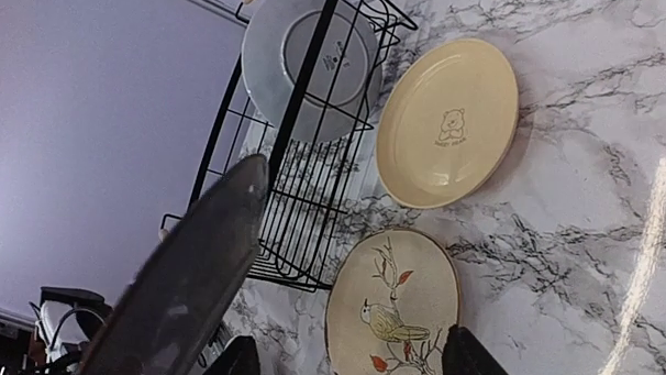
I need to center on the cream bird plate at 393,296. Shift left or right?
In the photo, the cream bird plate at 393,296 is found to the right of the gripper.

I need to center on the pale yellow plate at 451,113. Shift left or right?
In the photo, the pale yellow plate at 451,113 is found to the right of the gripper.

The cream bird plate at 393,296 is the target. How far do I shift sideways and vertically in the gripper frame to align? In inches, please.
To center the cream bird plate at 393,296 on the tool axis, the gripper moves 2.1 inches to the right and 8.4 inches down.

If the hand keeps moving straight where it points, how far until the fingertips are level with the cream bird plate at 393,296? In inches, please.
The fingertips would draw level with the cream bird plate at 393,296 after a forward move of 8.7 inches.

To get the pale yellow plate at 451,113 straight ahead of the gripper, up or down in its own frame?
In the end effector's frame, pointing straight at the pale yellow plate at 451,113 requires the gripper to move down.

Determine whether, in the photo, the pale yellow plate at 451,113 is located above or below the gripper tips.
In the photo, the pale yellow plate at 451,113 is above the gripper tips.

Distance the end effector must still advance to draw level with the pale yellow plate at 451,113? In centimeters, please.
For the fingertips to be even with the pale yellow plate at 451,113, the arm must advance 33.6 centimeters.

